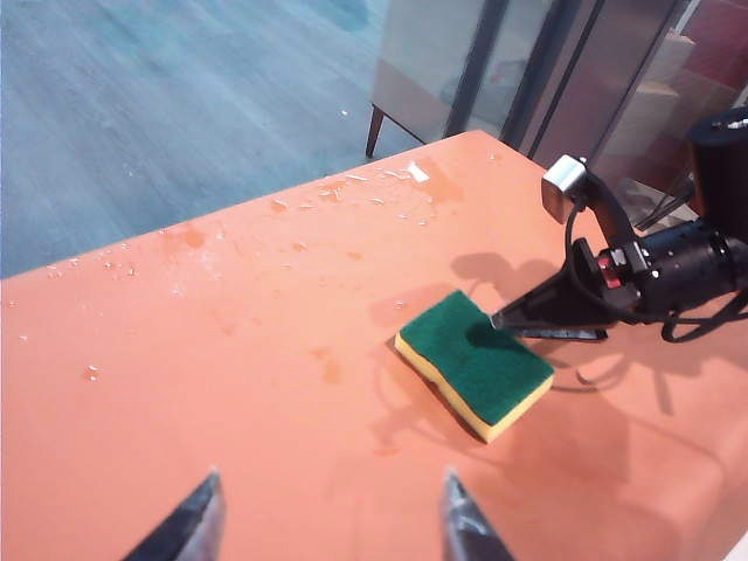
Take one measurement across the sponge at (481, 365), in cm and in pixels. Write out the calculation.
Actual size ≈ 10.5 cm
Edge pixels: (427, 309), (524, 411)
Size in the image = √((524 - 427)² + (411 - 309)²) = 141 px
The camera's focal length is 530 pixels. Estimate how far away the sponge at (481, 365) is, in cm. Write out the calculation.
Distance from the camera = focal length · actual size / size in the image = 530 · 10.5 / 141 = 39.5 cm
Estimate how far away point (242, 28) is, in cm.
245.1
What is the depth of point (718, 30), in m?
1.757
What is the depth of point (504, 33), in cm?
74.1
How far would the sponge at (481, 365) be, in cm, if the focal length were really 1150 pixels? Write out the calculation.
Distance from the camera = focal length · actual size / size in the image = 1150 · 10.5 / 141 = 85.6 cm
